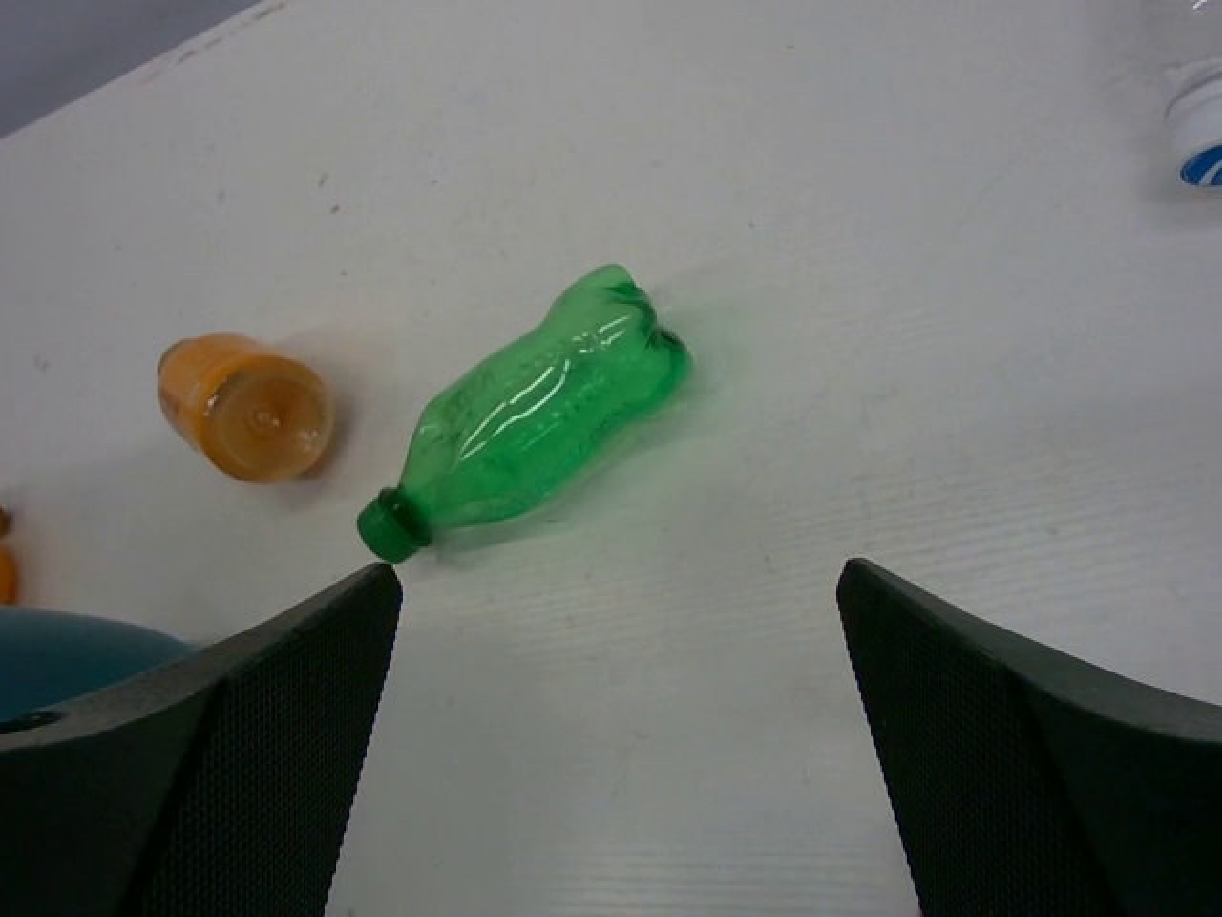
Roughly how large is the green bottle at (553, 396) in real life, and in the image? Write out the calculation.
Actual span ~ 15.7 cm
Opposite edges: (369, 547), (656, 313)
Span in pixels = sqrt((656 - 369)**2 + (547 - 313)**2) = 370 px
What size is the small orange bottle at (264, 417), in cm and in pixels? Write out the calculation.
Actual span ~ 9.6 cm
Opposite edges: (159, 365), (325, 448)
Span in pixels = sqrt((325 - 159)**2 + (448 - 365)**2) = 186 px
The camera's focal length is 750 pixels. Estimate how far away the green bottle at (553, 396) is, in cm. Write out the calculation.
Distance = focal length * actual span / span in pixels = 750 * 15.7 / 370 = 31.8 cm
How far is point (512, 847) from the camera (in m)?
0.307
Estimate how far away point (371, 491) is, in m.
0.381
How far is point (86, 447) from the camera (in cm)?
48.1
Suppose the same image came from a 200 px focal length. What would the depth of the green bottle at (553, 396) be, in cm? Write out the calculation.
Distance = focal length * actual span / span in pixels = 200 * 15.7 / 370 = 8.5 cm
